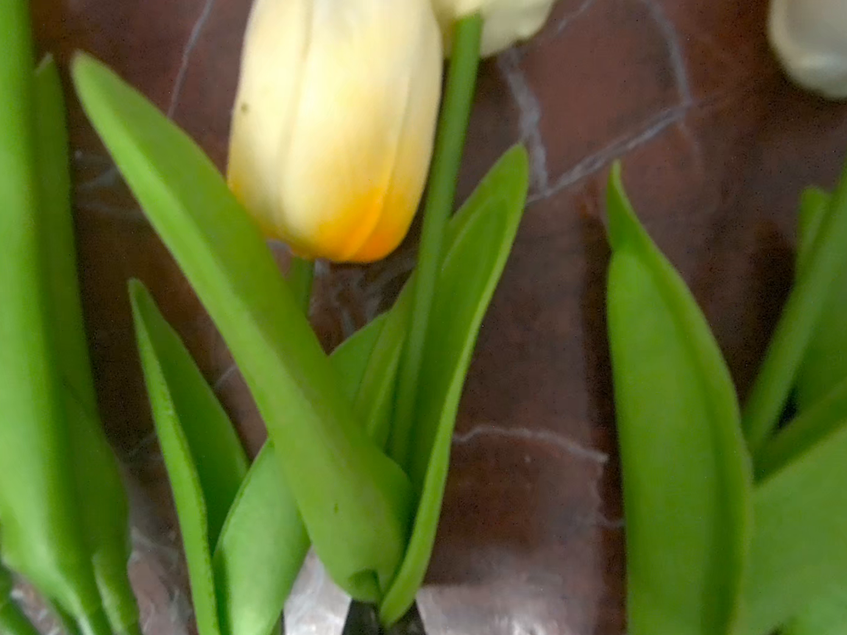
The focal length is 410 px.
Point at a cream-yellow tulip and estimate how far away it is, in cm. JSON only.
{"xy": [337, 102], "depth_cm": 6.3}
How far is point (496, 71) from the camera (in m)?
0.085
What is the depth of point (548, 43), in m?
0.084
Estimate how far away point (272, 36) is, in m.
0.062
